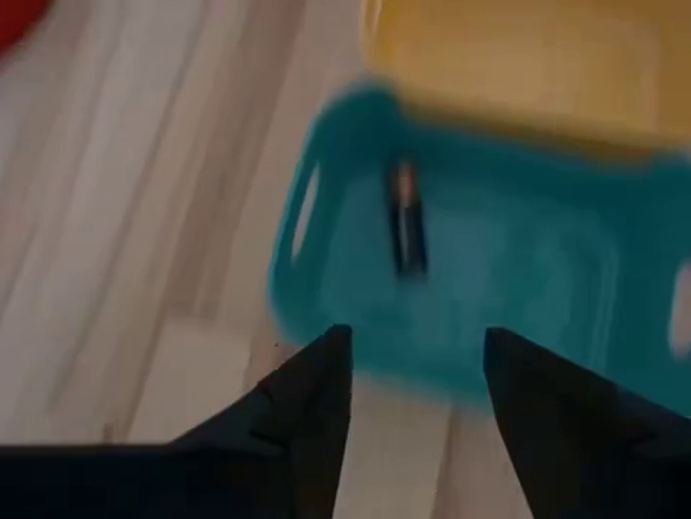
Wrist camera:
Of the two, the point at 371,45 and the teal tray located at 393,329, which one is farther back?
It would be the teal tray located at 393,329.
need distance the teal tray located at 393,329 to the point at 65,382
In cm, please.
Estimated: 14.6 centimeters.
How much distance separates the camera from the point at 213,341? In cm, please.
The point at 213,341 sits about 21.3 centimeters away.
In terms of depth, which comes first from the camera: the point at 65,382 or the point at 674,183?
The point at 674,183 is closer.
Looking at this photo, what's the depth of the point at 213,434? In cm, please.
It's about 5.9 centimeters away.
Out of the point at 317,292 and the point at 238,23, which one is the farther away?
The point at 238,23, by depth.
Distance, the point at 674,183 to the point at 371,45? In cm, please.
Somewhere around 12.7 centimeters.
